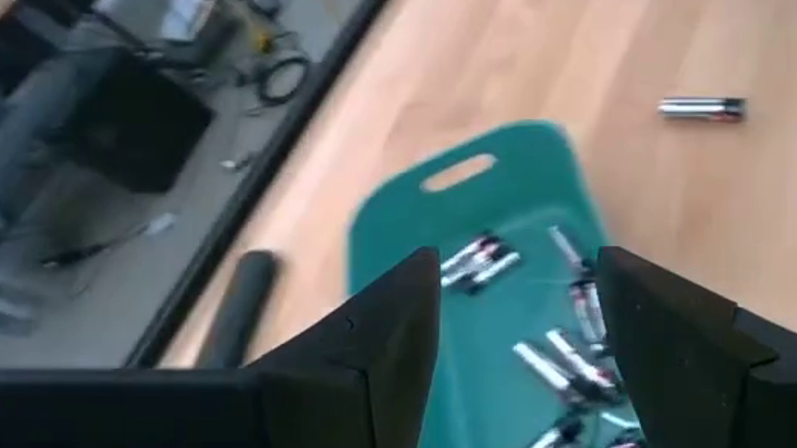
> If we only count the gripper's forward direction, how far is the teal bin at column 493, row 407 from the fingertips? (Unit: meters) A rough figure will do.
approximately 0.13m
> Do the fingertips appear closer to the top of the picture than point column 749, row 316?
yes
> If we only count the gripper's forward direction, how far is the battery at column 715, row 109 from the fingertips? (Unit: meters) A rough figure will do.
approximately 0.22m
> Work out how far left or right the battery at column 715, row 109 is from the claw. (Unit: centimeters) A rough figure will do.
14cm to the right
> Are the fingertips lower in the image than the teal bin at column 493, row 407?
no
